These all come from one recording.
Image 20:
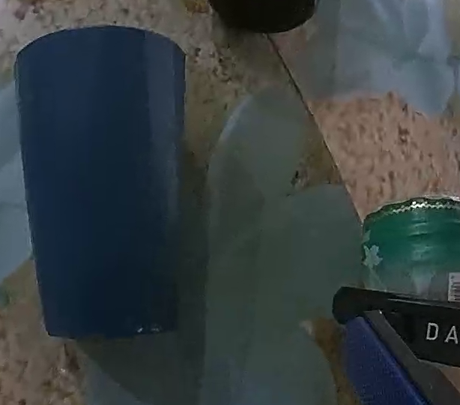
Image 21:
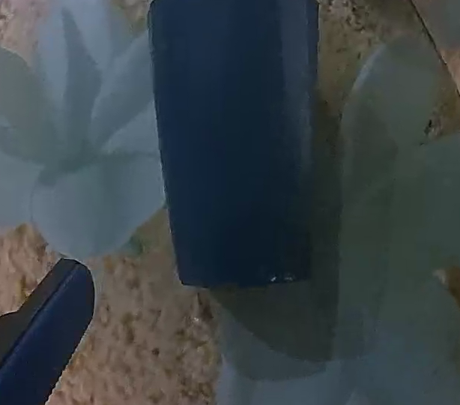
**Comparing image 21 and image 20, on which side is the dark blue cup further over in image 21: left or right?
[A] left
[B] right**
[B]

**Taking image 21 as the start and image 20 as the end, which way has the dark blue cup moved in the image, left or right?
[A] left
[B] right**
[A]

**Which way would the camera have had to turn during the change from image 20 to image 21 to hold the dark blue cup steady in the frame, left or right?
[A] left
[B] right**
[B]

